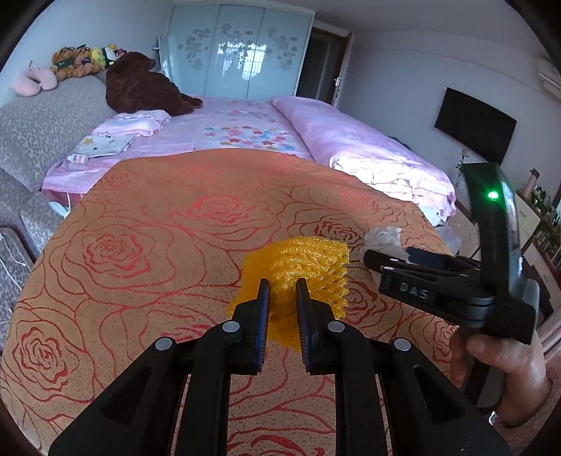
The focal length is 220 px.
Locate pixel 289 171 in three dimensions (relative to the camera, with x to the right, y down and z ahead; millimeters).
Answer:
(17, -115, 386)

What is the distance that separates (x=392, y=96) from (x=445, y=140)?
116.3 cm

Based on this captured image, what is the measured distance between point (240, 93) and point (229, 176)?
11.246ft

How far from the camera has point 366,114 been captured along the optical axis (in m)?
2.92

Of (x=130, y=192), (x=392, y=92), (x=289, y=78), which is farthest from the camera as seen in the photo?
(x=289, y=78)

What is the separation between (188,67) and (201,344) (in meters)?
3.77

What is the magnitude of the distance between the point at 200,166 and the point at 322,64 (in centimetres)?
391.5

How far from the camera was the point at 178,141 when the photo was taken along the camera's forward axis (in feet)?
2.50

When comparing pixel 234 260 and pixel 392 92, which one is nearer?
pixel 234 260

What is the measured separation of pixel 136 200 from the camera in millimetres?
226

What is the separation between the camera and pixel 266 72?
274.3 centimetres

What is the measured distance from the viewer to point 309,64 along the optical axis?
285.8cm

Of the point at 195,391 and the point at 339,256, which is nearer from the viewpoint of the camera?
the point at 195,391

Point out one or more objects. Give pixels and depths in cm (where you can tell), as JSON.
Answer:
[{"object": "orange rose-patterned cover", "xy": [140, 252], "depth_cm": 17.5}, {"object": "white cloth", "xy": [382, 238], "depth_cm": 22.5}, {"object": "grey headboard", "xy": [45, 119]}, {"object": "yellow foam net", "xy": [308, 266]}]

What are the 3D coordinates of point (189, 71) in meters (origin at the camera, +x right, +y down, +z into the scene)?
(-1.411, -2.521, 2.442)

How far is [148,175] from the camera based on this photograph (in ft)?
0.89

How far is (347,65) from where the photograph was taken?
124.19 inches

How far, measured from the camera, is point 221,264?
0.19 meters
